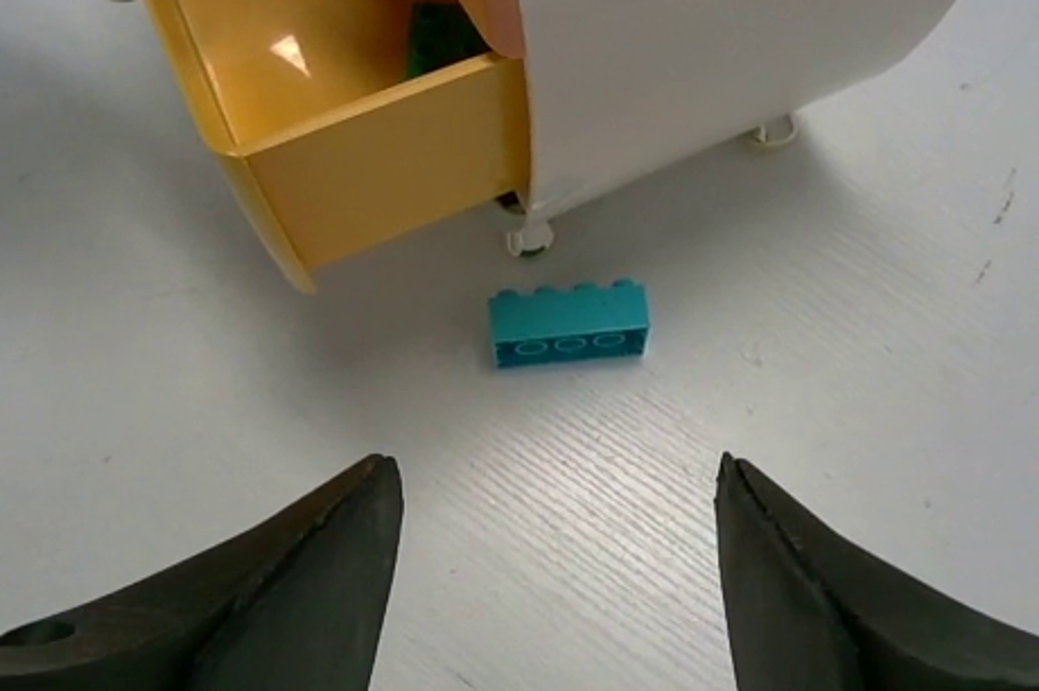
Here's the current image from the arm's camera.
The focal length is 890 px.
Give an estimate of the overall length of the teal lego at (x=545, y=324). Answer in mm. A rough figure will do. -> 64 millimeters
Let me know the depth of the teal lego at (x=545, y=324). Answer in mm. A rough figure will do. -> 352 millimeters
